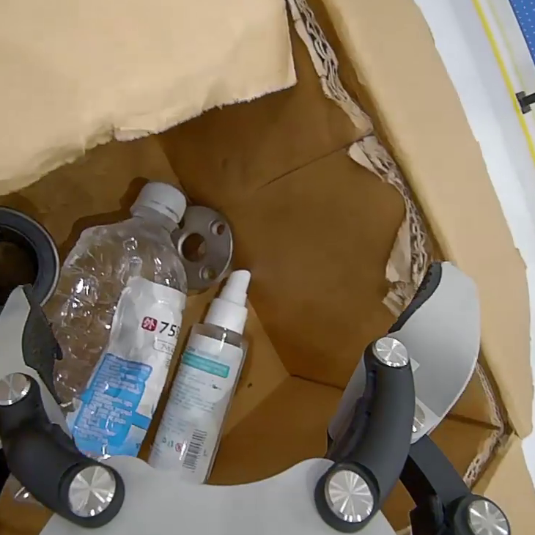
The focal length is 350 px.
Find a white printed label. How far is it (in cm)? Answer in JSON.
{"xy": [207, 375], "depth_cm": 21.9}
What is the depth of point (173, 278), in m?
0.213
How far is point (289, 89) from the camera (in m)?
0.154
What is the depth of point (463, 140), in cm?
18.6
